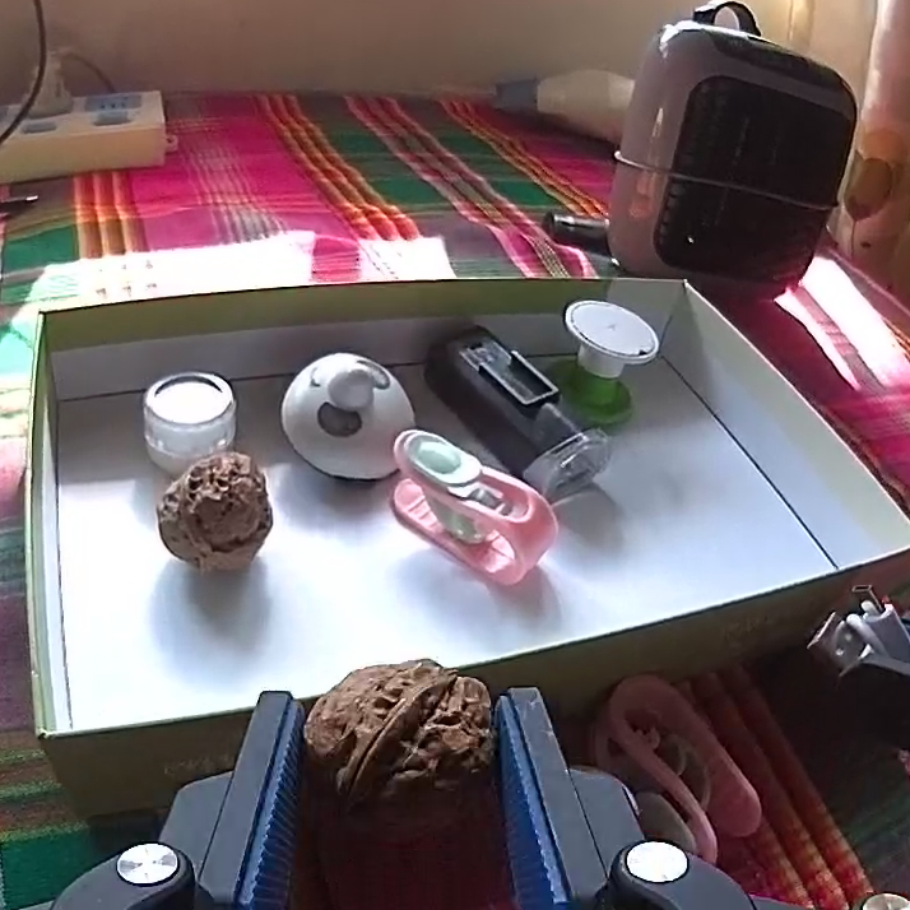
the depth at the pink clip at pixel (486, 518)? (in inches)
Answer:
Approximately 7.9 in.
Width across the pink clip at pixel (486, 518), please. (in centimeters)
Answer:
Looks like 2.6 cm.
